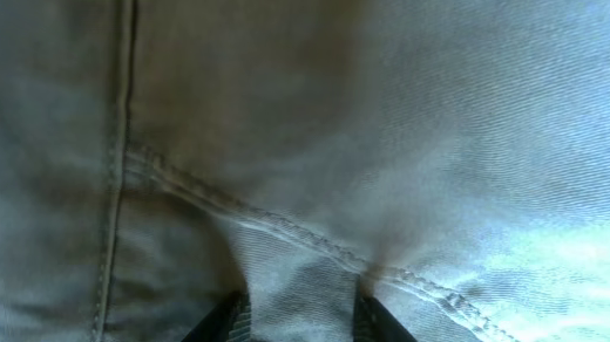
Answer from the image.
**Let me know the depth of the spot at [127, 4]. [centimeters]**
It's 6.4cm away.

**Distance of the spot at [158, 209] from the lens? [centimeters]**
About 8.1cm from the camera.

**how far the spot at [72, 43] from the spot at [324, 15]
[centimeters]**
Somewhere around 4.5cm.

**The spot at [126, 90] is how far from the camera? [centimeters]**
Roughly 7.1cm from the viewpoint.

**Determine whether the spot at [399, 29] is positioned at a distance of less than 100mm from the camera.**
Yes

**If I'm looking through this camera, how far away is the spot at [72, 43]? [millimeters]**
I'd say 68mm.

